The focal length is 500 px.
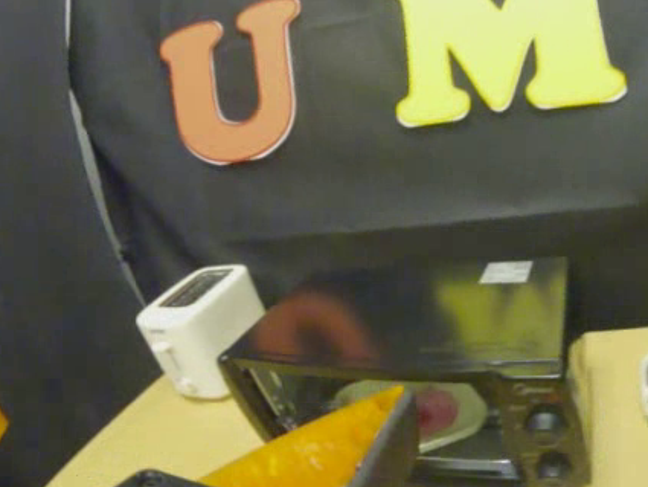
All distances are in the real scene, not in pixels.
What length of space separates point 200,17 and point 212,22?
0.112 ft

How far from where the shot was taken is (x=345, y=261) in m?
0.856

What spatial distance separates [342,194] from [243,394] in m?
0.433

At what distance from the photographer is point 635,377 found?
19.94 inches

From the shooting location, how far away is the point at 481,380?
1.159 feet

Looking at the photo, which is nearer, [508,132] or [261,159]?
[508,132]

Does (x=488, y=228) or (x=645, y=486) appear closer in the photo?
(x=645, y=486)

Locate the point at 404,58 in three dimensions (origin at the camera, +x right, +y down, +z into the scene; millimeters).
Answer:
(108, -320, 695)

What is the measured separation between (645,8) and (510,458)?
692mm

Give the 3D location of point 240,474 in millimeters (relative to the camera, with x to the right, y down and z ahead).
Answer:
(-27, 63, 109)

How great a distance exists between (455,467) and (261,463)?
41.4 centimetres

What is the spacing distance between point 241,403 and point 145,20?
82.2 cm

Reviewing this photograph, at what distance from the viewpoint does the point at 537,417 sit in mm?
341

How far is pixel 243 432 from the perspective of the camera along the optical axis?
0.657 metres

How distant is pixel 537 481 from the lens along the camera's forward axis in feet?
1.241

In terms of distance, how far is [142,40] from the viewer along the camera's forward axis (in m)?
0.877

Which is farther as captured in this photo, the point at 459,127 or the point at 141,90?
the point at 141,90

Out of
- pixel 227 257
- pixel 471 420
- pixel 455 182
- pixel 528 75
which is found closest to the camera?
pixel 471 420

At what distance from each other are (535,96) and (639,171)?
20.3cm

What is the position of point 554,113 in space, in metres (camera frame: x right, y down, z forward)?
(0.324, -0.216, 0.620)

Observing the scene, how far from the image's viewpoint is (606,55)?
21.96 inches

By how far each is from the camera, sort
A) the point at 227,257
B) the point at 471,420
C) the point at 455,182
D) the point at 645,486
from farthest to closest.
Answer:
the point at 227,257, the point at 455,182, the point at 471,420, the point at 645,486

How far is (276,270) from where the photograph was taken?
0.932 meters
